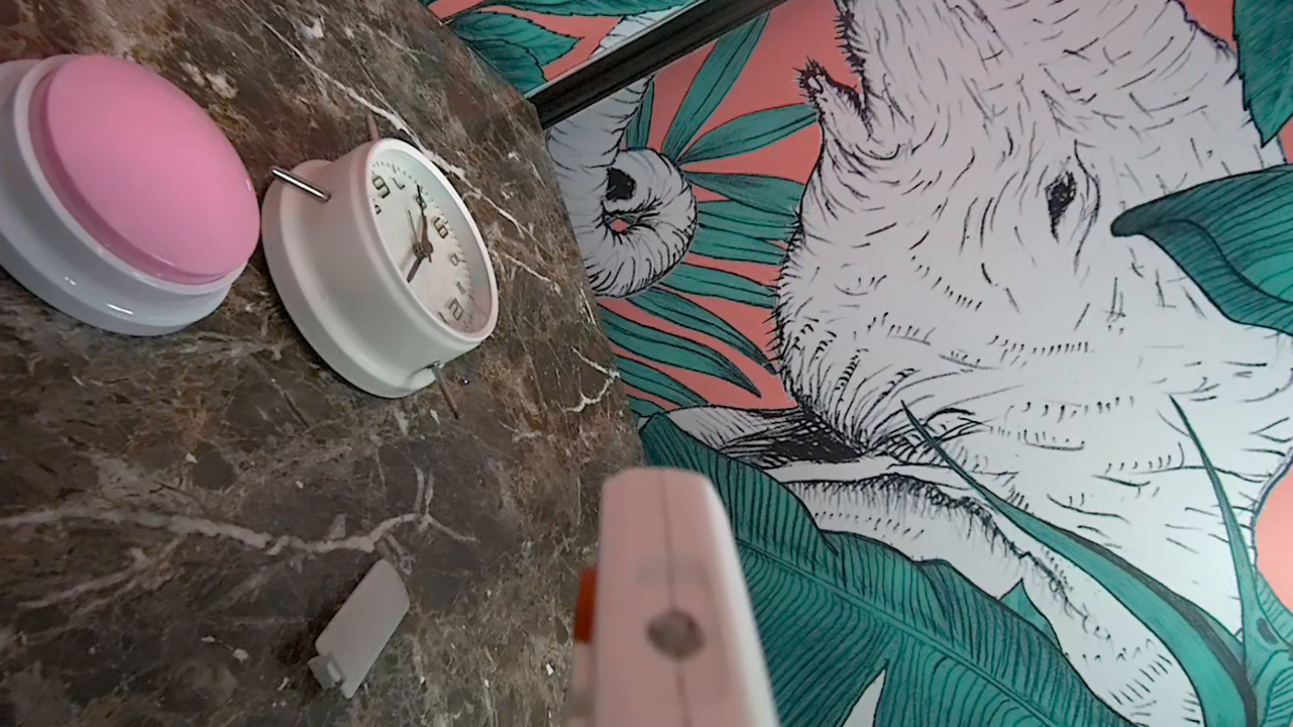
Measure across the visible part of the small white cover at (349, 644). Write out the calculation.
True size ≈ 5.9 cm
Edge pixels: (323, 687), (395, 570)
Size in pixels = √((395 − 323)² + (687 − 570)²) = 137 px
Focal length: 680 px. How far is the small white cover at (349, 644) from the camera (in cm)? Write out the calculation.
Distance from the camera = focal length × true size / size in pixels = 680 × 5.9 / 137 = 29.3 cm
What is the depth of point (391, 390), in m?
0.33
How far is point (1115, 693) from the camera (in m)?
0.66
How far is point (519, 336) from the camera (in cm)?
51.7
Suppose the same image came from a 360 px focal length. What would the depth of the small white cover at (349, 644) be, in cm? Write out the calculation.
Distance from the camera = focal length × true size / size in pixels = 360 × 5.9 / 137 = 15.5 cm
